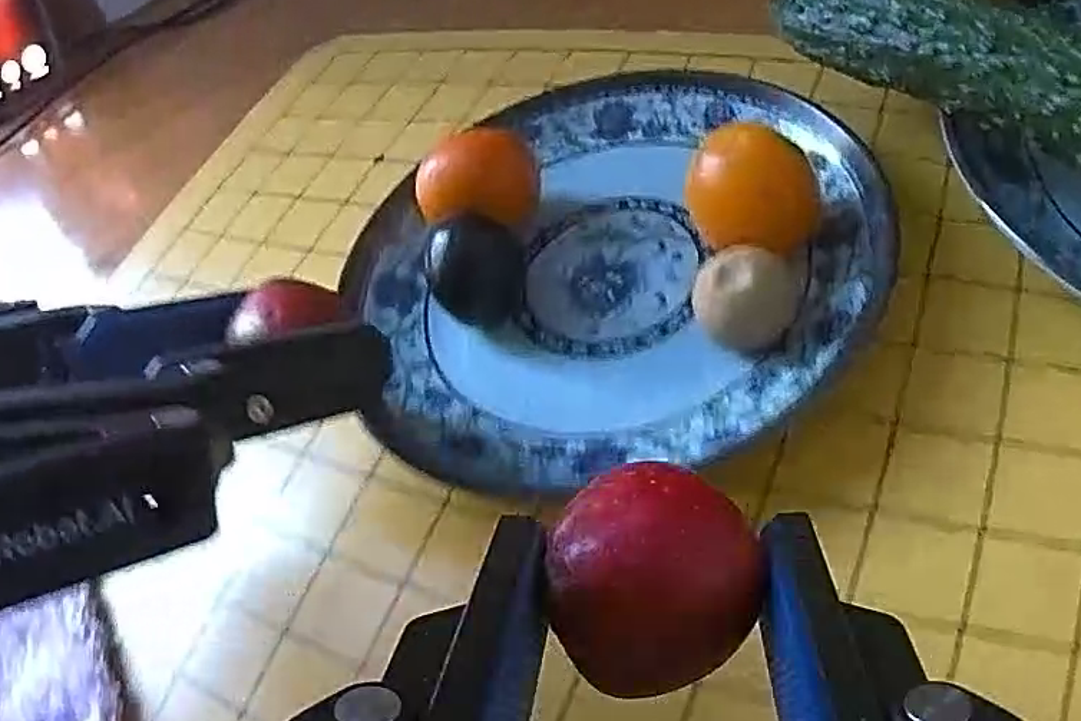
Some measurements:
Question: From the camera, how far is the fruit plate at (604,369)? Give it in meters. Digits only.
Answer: 0.211

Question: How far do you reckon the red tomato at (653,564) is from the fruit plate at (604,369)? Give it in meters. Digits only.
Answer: 0.110

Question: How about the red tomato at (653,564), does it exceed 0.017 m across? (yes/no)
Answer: yes

